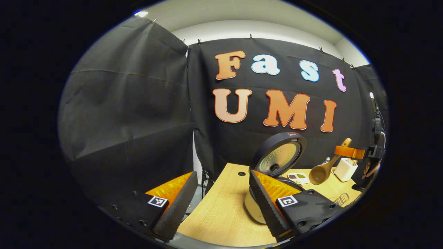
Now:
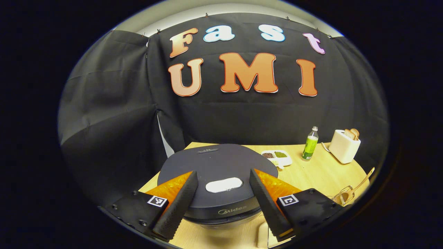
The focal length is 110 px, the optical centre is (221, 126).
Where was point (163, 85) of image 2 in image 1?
[202, 105]
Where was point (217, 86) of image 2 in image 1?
[260, 119]
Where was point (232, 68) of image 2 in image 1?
[276, 105]
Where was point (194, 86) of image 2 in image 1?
[239, 115]
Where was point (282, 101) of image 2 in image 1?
[307, 135]
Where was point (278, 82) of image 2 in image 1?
[307, 121]
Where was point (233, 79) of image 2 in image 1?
[275, 115]
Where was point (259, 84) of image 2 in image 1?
[294, 122]
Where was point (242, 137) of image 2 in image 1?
hidden
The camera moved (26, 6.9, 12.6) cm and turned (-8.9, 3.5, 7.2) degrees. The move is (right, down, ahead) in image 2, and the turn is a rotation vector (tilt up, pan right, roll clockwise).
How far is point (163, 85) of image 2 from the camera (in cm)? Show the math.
Same point in image 1: (202, 105)
Lens distortion: too large to triangulate
Estimated depth ~ 83.0 cm
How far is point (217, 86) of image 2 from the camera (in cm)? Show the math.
Same point in image 1: (260, 119)
Lens distortion: too large to triangulate
Estimated depth ~ 67.6 cm
